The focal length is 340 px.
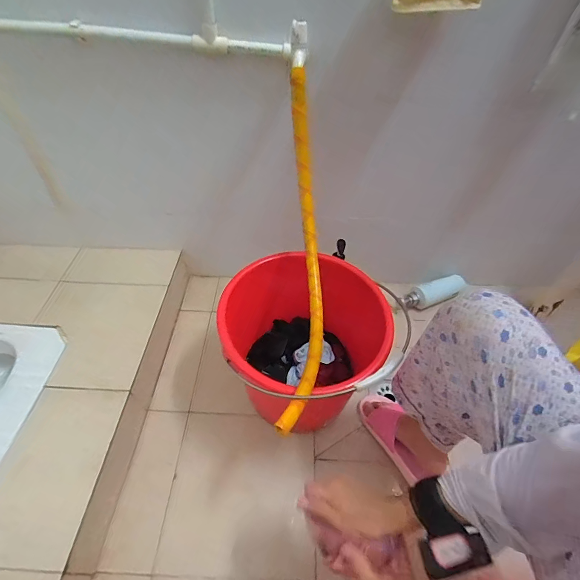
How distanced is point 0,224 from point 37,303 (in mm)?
376

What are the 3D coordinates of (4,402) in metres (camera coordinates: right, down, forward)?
(-0.602, 0.237, 0.720)

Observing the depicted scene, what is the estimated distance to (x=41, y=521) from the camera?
23.01 inches

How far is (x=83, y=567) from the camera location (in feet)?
1.93

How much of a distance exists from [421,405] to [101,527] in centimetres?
63.8

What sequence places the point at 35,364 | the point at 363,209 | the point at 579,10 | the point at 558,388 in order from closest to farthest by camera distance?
the point at 558,388
the point at 579,10
the point at 35,364
the point at 363,209

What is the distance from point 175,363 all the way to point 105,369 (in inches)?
7.22

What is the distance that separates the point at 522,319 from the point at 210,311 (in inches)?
31.82

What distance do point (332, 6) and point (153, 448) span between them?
0.90 m

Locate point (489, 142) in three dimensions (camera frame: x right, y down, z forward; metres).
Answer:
(0.497, -0.369, 0.850)

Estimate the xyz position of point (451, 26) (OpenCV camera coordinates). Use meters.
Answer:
(0.266, -0.435, 0.562)

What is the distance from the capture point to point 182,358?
93.1 cm

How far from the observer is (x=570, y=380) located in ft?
1.22

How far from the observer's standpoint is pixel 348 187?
119.3 cm

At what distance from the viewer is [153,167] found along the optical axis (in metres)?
0.85

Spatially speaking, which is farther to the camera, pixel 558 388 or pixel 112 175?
pixel 112 175

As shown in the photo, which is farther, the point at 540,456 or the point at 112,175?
the point at 112,175

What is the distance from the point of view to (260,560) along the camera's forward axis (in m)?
0.64

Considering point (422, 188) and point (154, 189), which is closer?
point (154, 189)

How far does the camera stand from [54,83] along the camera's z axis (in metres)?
0.68

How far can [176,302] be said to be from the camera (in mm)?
1010

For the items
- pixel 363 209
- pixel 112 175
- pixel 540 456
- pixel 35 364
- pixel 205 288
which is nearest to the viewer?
pixel 540 456

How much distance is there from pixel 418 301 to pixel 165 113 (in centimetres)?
81.5
